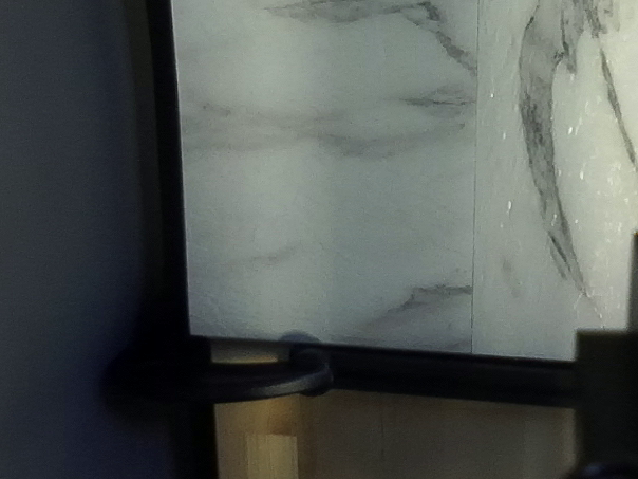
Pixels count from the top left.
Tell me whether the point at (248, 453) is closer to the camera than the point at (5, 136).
No
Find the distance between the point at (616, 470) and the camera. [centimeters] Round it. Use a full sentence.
The camera is separated from the point at (616, 470) by 10 cm.
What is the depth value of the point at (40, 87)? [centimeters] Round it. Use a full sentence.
The range from the camera to the point at (40, 87) is 55 cm.
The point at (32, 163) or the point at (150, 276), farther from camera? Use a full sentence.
Between the point at (32, 163) and the point at (150, 276), the object deeper in the scene is the point at (150, 276).
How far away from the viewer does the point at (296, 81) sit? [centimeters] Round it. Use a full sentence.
From where the picture was taken, the point at (296, 81) is about 60 cm away.
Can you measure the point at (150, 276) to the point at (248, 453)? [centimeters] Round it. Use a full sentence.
The vector from the point at (150, 276) to the point at (248, 453) has a length of 12 cm.
